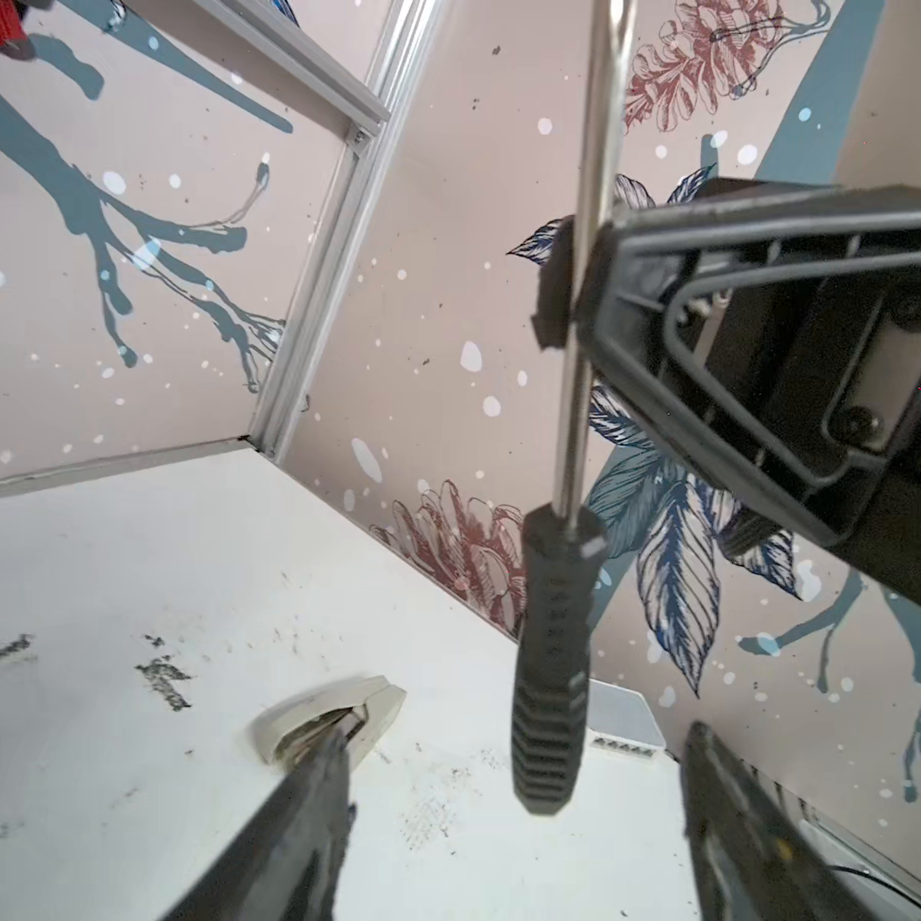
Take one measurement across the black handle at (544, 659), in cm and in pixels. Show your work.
Actual span ≈ 1.4 cm
Endpoints: (517, 658), (589, 662)
Span in the image = √((589 - 517)² + (662 - 658)²) = 72 px
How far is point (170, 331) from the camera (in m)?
0.547
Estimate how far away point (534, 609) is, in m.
0.095
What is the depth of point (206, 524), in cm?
51.4
